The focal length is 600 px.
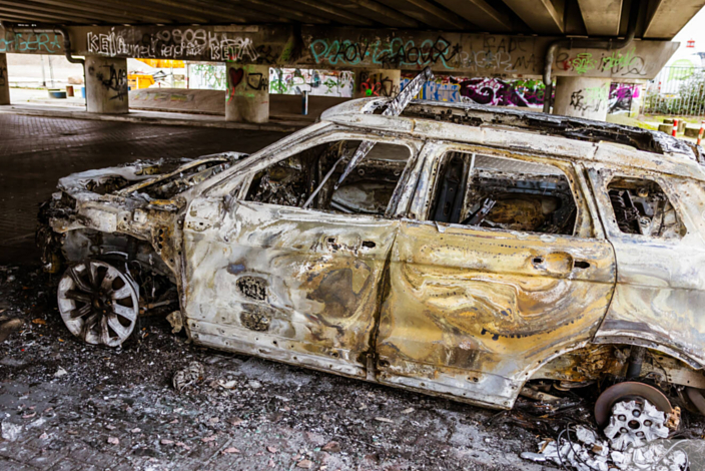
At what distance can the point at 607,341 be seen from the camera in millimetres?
3610

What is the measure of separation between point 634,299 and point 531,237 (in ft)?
2.25

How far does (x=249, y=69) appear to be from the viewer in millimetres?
23015

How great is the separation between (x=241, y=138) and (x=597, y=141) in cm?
1599

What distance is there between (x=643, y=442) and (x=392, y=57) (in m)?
15.6

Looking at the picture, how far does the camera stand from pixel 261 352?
165 inches

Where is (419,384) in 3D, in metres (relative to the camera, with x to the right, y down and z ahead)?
(0.44, 0.99, 3.91)

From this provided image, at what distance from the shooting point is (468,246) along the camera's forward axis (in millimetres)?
3669

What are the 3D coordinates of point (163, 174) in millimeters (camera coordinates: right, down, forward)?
(-1634, -520, 5127)

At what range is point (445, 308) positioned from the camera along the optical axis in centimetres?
373

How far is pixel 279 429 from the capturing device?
12.4 feet

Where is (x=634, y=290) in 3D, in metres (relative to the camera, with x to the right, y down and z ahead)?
(1.65, 0.32, 3.52)

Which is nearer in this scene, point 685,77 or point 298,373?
point 298,373

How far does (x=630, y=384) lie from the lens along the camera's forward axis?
378 cm

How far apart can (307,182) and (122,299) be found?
1.96 metres

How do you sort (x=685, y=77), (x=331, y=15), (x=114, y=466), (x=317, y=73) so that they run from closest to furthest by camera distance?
(x=114, y=466)
(x=331, y=15)
(x=685, y=77)
(x=317, y=73)

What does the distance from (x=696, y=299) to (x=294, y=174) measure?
339 centimetres

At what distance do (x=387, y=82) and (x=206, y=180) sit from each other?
2399cm

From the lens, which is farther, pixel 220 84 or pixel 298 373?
pixel 220 84

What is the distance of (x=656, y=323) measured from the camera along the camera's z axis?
353 cm

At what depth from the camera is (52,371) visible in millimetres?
4303

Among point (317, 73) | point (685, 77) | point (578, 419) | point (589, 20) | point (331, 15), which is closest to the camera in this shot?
point (578, 419)

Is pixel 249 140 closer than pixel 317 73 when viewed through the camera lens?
Yes
